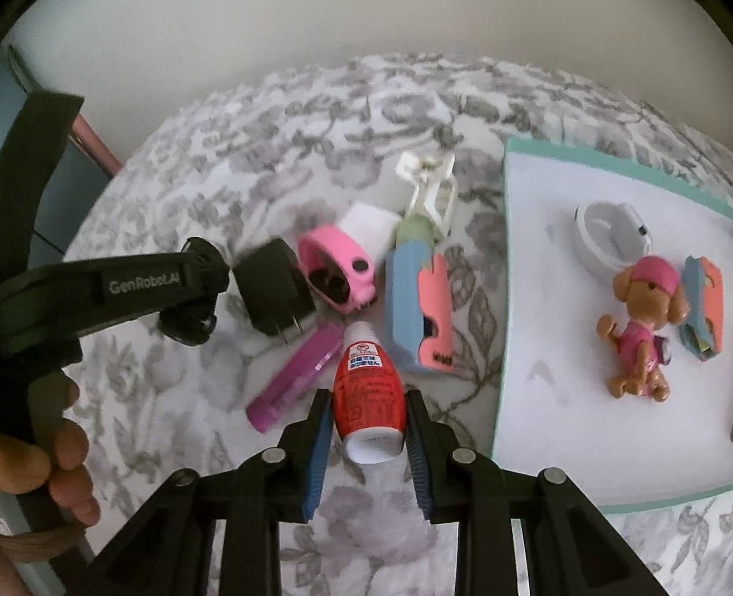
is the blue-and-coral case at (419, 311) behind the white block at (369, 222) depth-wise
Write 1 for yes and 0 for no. 0
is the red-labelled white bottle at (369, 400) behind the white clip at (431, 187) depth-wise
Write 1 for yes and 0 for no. 0
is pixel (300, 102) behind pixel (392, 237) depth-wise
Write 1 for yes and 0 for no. 1
